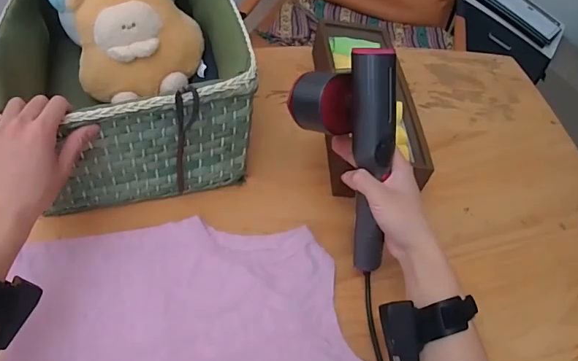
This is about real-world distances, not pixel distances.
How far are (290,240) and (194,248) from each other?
4.44 inches

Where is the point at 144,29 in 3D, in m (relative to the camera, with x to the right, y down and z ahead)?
(-0.182, -0.203, 0.545)

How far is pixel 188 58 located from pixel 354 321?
40.4 centimetres

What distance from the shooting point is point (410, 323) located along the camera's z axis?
41.1 centimetres

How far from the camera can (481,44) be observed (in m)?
1.573

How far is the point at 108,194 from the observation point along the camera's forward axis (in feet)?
1.648

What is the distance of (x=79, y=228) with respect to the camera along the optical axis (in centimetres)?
50.1

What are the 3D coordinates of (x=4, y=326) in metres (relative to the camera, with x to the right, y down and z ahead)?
(-0.252, 0.129, 0.326)

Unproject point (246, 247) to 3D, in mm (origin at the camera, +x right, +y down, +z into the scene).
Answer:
(-49, 77, 516)

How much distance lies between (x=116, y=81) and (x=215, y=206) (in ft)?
0.739

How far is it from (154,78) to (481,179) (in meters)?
0.517

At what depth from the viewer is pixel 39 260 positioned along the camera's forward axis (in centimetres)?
46.9

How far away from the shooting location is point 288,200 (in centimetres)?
58.0

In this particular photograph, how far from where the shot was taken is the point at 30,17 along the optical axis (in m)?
0.569

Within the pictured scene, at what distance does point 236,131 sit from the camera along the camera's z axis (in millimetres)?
498

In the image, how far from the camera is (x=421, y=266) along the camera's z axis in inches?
17.46
